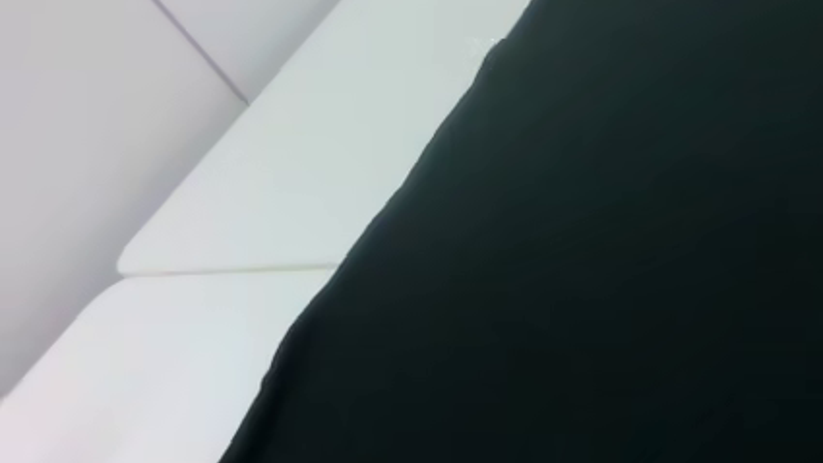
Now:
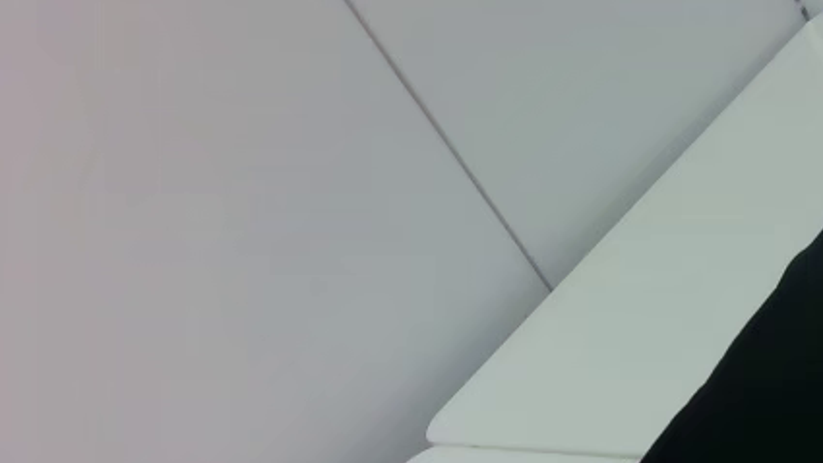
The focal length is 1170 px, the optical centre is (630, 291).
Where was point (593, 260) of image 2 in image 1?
[291, 69]
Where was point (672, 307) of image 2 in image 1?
[371, 111]
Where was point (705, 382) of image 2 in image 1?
[403, 184]
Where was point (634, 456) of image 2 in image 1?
[331, 265]
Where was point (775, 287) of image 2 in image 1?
[472, 83]
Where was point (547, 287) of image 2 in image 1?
[242, 101]
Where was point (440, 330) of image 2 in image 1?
[123, 153]
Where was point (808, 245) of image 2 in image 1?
[504, 37]
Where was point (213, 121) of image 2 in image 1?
out of view
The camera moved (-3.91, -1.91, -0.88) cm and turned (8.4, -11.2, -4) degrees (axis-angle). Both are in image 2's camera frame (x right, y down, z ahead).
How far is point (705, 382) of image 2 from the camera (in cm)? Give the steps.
In image 1: (403, 184)
Lens distortion: small
Without the rotation = (403, 184) rotated by (-8.4, 11.2, 4) degrees = (637, 349)
Parallax in x = 637 - 705 = -68 px
Pixels from centre = 637 - 630 = 7 px
Depth = (focal length × move right - pixels from centre × move ahead) / parallax = (1170 × (-3.91) - 7 × (-0.88)) / (-68) = (-4574.7 - (-6.16)) / (-68) = -4568.54 / (-68) = 67.2 cm
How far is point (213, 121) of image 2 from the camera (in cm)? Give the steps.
In image 1: out of view, so can't triangulate
Depth by eye ≈ 81.5 cm
